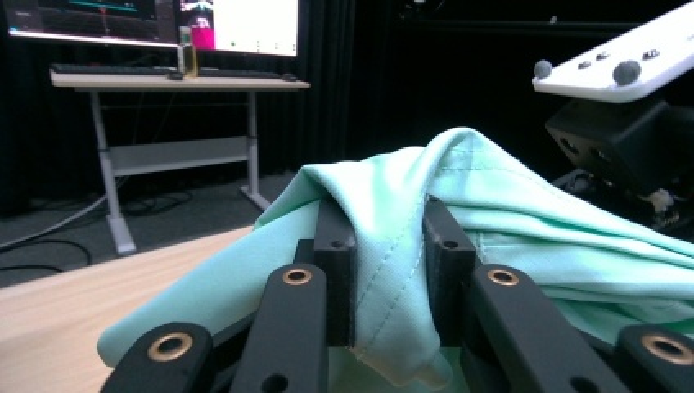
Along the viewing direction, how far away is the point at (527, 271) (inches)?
Roughly 3.7 inches.
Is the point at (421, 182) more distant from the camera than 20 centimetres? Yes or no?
No.
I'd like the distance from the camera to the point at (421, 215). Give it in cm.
Roughly 9.3 centimetres.
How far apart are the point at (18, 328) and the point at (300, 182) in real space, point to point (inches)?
Roughly 15.4 inches.
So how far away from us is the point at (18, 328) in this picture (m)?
Roughly 0.331 metres.
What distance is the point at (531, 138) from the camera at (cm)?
Roughly 122.1 centimetres.
